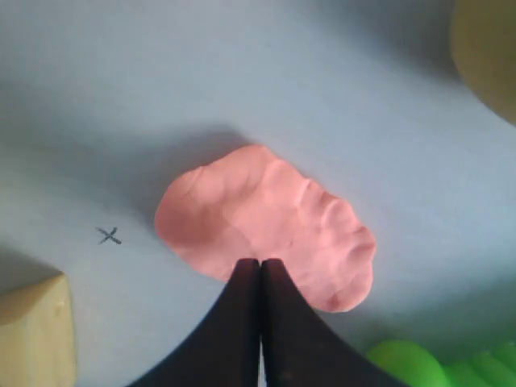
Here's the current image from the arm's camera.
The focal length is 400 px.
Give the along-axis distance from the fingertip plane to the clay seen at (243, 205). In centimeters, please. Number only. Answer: 2.5
